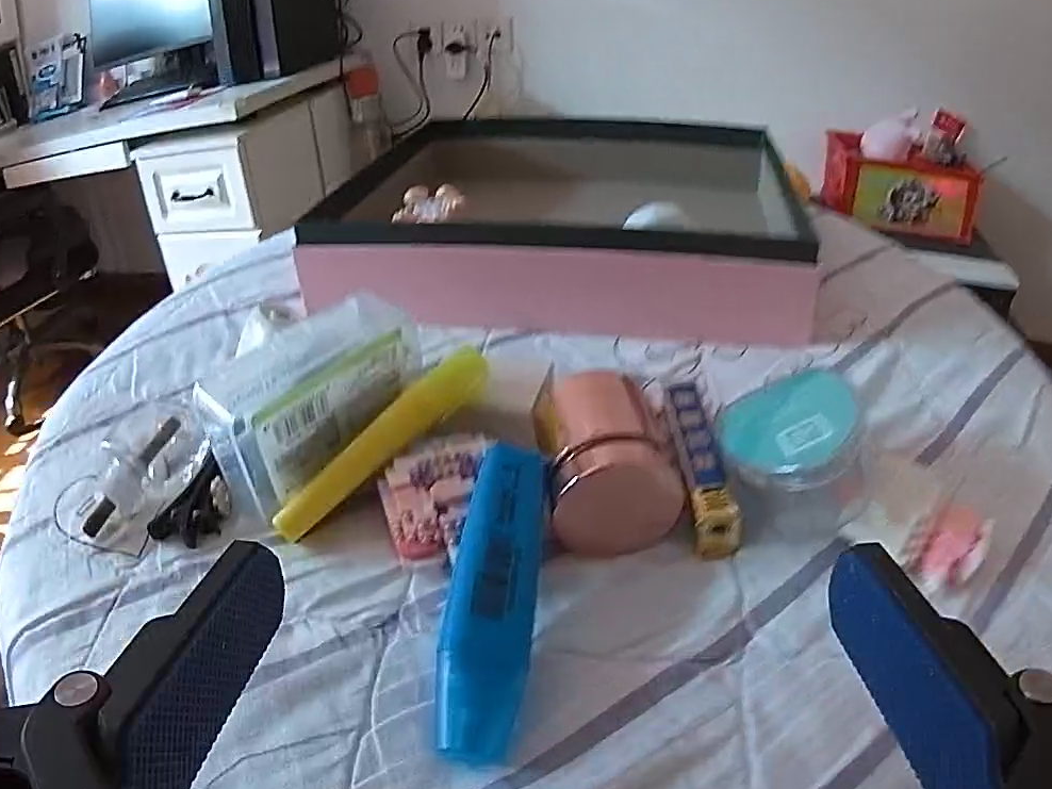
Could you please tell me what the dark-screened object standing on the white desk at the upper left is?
It appears to be a computer monitor.
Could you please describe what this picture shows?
A gripper with two jaws is held over a cloth-covered surface with assorted small items on it and a large open box behind them, in a room with a desk and a computer monitor.
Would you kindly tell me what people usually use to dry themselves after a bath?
A towel
Q: distance between the object @ (383,441) and the blue case @ (490,597)? A rough figure will do. Don't use digits.
eight centimetres
Estimate the distance that separates the round table @ (564,785) and the copper tin @ (611,476). A rough figure will do. Don't use digits.
nine centimetres
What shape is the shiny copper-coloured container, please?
It is a cylinder.
